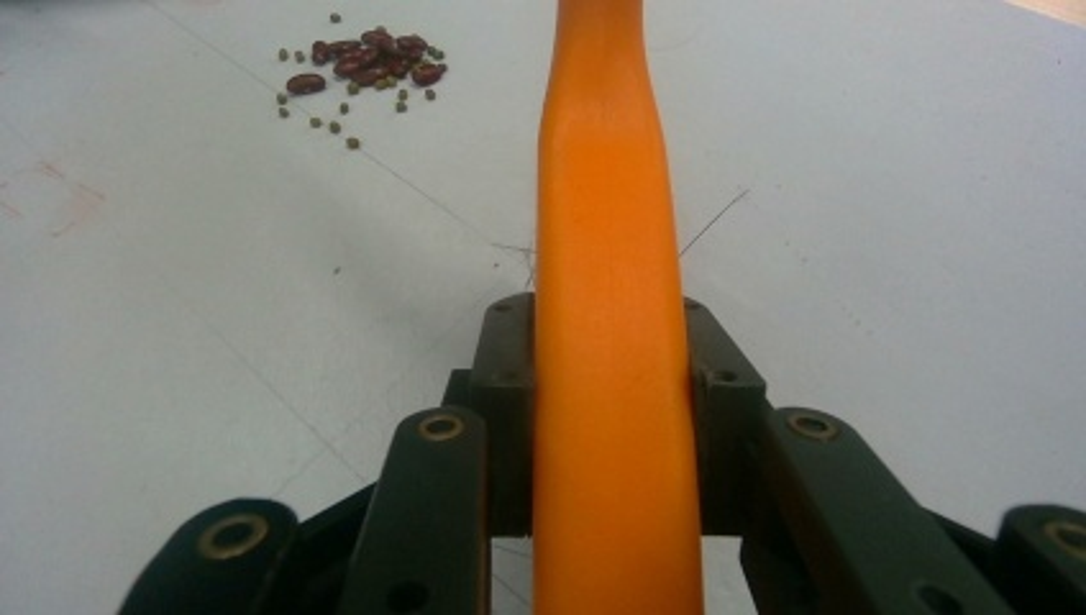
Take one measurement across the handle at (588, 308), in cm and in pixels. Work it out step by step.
Physical size ≈ 2.3 cm
Edges: (534, 310), (683, 305)
Size in pixels = √((683 - 534)² + (310 - 305)²) = 149 px
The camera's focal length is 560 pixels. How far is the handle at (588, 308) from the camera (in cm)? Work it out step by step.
Distance from the camera = focal length × physical size / size in pixels = 560 × 2.3 / 149 = 8.6 cm
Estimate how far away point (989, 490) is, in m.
0.169
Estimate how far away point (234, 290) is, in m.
0.204
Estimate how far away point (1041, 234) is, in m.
0.220
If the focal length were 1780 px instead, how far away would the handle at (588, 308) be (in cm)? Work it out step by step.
Distance from the camera = focal length × physical size / size in pixels = 1780 × 2.3 / 149 = 27.5 cm
